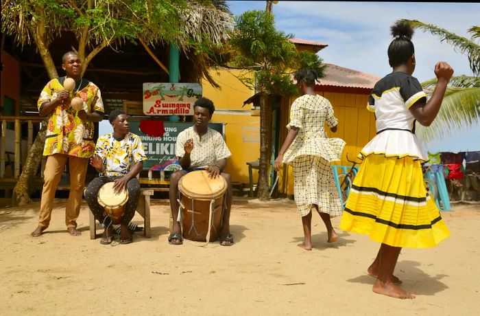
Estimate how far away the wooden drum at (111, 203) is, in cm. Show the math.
Edges: (113, 181), (113, 224)
True size ≈ 40.8 cm
Size in the image = 224 - 181 = 43 px
Focal length ≈ 450 px
Depth = focal length * true size / size in the image = 450 * 40.8 / 43 = 427.0 cm
